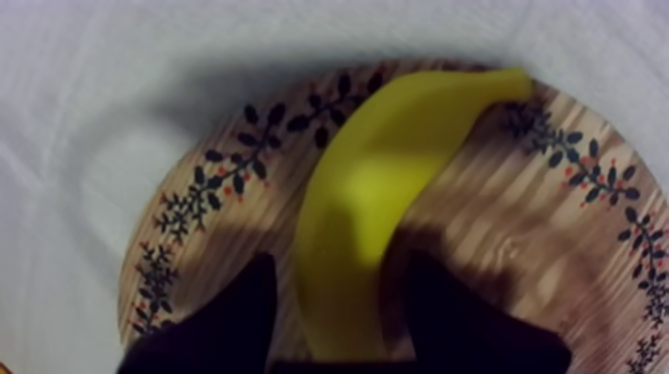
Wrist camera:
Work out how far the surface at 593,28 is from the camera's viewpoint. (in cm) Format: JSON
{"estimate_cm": 14.3}
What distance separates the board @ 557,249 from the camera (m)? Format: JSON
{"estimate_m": 0.158}
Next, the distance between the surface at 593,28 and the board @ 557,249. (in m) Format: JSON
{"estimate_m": 0.109}
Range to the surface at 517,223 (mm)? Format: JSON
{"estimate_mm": 160}
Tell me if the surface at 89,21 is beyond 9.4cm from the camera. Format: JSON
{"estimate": true}
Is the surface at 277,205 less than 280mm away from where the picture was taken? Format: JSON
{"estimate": true}
